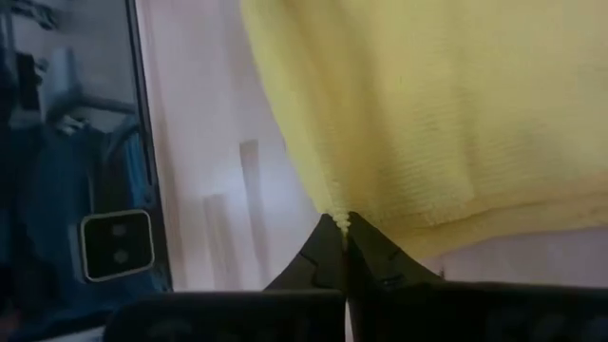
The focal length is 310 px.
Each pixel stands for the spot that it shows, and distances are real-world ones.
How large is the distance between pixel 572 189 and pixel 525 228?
1.8cm

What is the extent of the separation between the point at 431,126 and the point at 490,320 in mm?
87

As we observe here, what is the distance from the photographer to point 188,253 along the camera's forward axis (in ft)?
0.735

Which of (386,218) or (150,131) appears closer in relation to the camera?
(386,218)

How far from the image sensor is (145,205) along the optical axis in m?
0.232

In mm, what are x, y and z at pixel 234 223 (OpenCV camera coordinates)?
(-42, 32, 191)

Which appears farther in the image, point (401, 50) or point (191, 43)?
point (191, 43)

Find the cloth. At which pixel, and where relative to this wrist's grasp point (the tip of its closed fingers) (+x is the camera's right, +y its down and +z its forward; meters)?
[380, 161], offset (0.020, -0.023, 0.012)

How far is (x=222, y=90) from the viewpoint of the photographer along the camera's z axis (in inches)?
7.54

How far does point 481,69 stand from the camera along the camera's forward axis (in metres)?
0.105

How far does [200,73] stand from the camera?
20.4 cm

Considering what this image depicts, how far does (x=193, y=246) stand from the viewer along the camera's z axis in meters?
0.219

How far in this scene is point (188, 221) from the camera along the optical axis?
8.71 inches

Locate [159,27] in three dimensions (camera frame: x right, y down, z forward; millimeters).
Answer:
(-109, -110, 233)

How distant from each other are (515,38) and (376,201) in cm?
7.1

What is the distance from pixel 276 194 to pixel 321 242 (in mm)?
90

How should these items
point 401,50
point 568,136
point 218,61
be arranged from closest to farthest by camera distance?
point 568,136, point 401,50, point 218,61

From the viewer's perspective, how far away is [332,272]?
6.6cm
